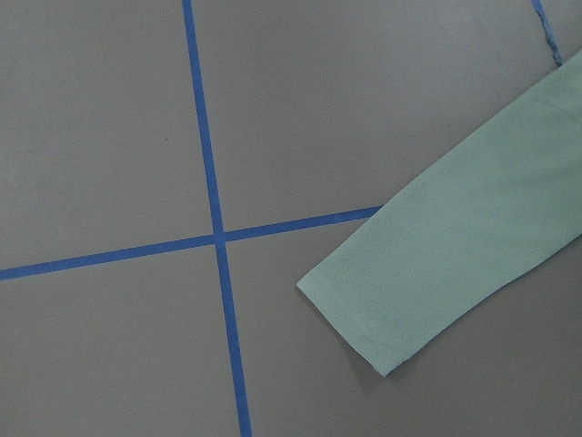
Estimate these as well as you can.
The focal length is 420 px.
**Question:** Tell me the depth offset from the spot at <562, 360> to the spot at <448, 87>.
**Answer:** approximately 0.06 m

**Question:** Tell me the depth offset from the spot at <404, 292> to the spot at <501, 64>.
**Answer:** approximately 0.06 m

**Question:** What depth does the camera see the spot at <364, 324> at?
**Answer:** approximately 0.40 m

**Question:** Give the 3D distance separating the spot at <448, 87> and the spot at <410, 298>.
**Answer:** approximately 0.23 m

**Question:** Need depth of the spot at <423, 110> from the camera.
**Answer:** approximately 0.45 m

**Question:** Work out how far the spot at <410, 298> is from the camera's viewpoint.
**Answer:** approximately 0.41 m

